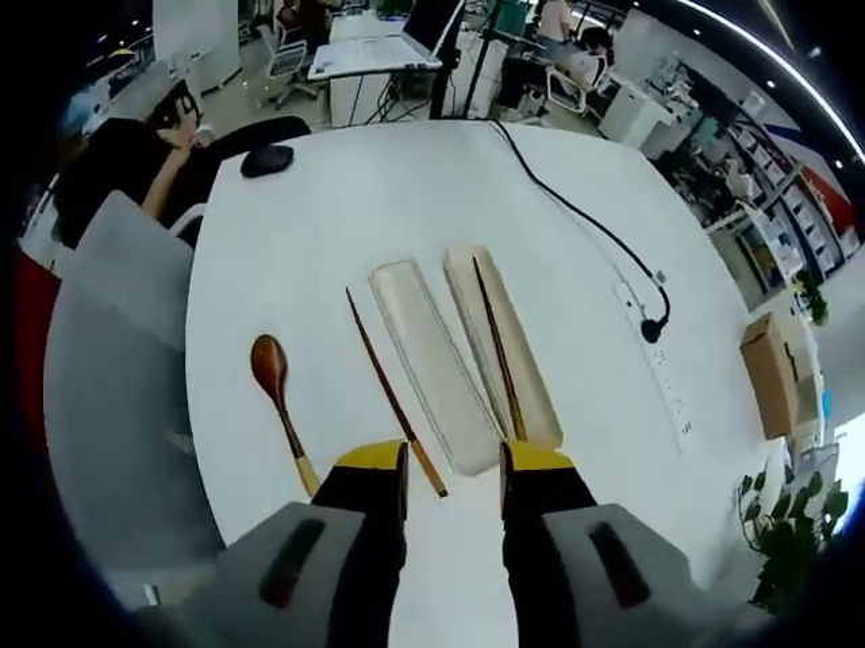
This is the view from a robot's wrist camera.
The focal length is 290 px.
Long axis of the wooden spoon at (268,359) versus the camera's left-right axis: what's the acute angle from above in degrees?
approx. 69°
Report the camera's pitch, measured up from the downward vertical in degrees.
approx. 25°
